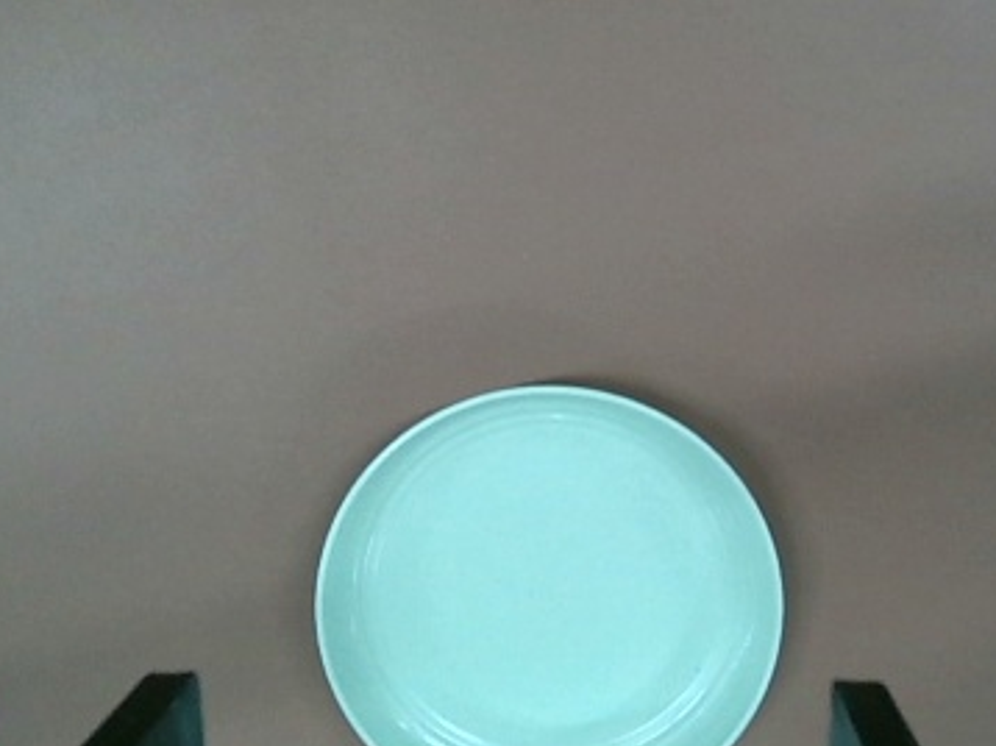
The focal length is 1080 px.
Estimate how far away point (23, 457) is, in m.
0.469
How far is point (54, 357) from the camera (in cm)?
46.2
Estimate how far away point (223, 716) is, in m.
0.488
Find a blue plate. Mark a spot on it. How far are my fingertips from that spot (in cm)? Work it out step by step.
Where the fingertips would meet: at (525, 705), depth ≈ 16.4 cm
Blue plate: at (549, 574), depth ≈ 47.4 cm
Forward = object depth − fingertip depth = 47.4 − 16.4 = 31.0 cm
Right of the fingertips ≈ -1.0 cm
Down from the fingertips ≈ 5.5 cm
Distance = √(forward² + right² + down²) = √(31.0² + (-1.0)² + 5.5²) = 31.5 cm
